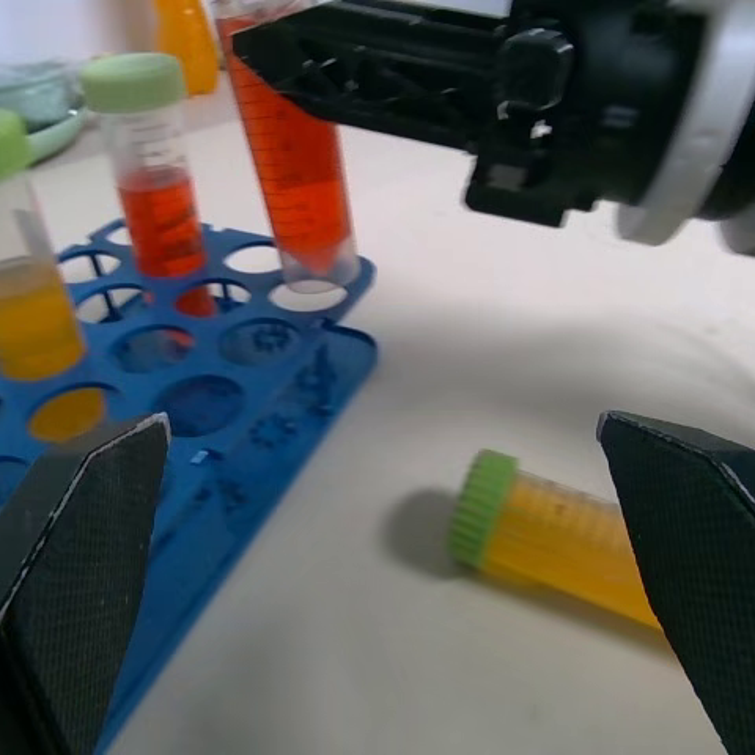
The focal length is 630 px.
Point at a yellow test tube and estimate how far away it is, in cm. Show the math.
Position in the image: (524, 527)
Edges: (551, 587), (581, 493)
Size in the image = sqrt((581 - 551)^2 + (587 - 493)^2) = 99 px
Actual size ≈ 2.7 cm
Depth = focal length * actual size / size in the image = 630 * 2.7 / 99 = 17.2 cm
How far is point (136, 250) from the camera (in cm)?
24.0
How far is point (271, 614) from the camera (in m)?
0.176
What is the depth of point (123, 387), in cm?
18.9
